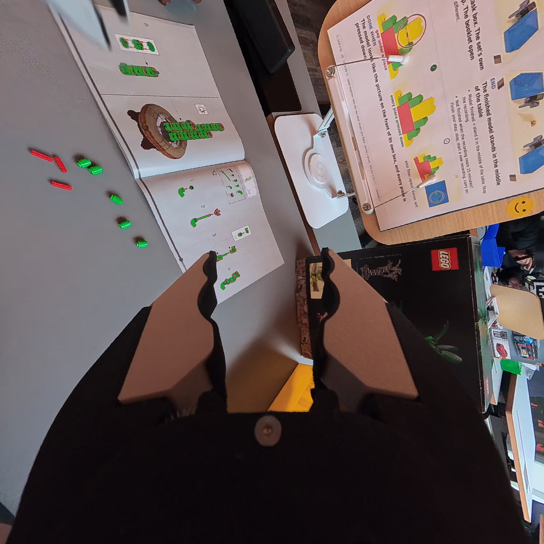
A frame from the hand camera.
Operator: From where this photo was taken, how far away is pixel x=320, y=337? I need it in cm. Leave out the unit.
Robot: 7.7
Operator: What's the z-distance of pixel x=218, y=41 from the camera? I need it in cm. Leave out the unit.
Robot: 36.5
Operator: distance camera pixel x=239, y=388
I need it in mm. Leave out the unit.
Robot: 359
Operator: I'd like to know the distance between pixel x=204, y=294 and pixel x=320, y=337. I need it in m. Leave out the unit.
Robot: 0.052
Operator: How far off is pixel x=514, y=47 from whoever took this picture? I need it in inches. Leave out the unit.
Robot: 9.7
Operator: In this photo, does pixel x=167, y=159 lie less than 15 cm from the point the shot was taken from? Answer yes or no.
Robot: No.
